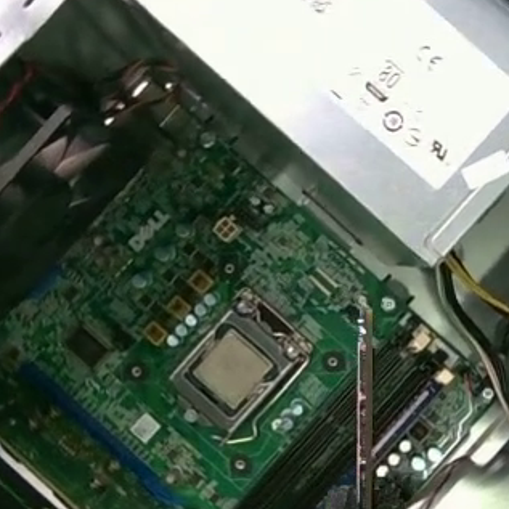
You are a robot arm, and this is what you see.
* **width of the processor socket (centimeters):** 4.7
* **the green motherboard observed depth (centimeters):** 33.9
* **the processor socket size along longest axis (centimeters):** 6.6
